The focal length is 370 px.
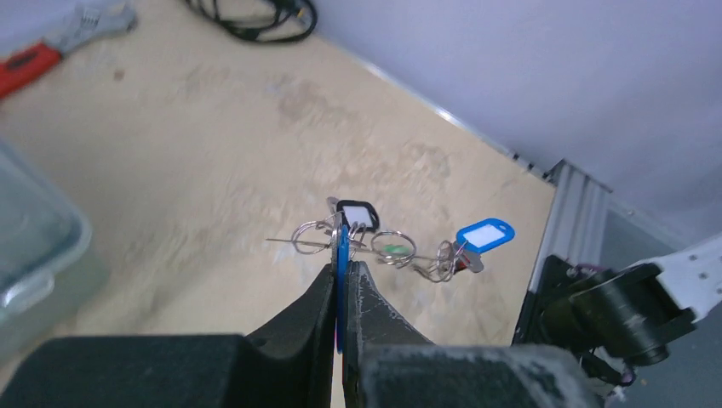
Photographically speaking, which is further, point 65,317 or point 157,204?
point 157,204

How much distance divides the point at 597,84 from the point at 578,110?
0.154 ft

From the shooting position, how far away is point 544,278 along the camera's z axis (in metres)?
0.48

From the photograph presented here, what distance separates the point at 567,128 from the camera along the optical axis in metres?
0.58

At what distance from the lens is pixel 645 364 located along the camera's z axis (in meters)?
0.33

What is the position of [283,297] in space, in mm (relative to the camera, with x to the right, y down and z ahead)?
(-89, 97, 389)

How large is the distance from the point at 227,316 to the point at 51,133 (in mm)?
291

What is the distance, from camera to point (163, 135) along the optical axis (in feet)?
1.45

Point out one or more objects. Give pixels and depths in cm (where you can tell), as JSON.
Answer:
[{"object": "thin wire ring", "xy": [311, 238]}, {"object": "sandy counter", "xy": [213, 170], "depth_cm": 43.8}, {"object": "black-framed white tag", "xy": [356, 211]}, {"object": "blue tag", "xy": [340, 246]}, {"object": "blue-framed white tag", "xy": [485, 234]}]

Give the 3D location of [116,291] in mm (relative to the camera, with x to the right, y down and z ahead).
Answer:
(-241, 81, 348)

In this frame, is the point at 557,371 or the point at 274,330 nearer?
the point at 557,371

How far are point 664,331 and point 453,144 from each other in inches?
13.96

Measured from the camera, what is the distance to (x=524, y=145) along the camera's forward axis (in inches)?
24.92

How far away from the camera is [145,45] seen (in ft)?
1.65

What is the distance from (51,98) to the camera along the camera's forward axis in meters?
0.43

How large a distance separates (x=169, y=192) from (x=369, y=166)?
0.25 metres

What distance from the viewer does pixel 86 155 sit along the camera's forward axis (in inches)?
15.91

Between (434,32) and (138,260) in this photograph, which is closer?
(138,260)
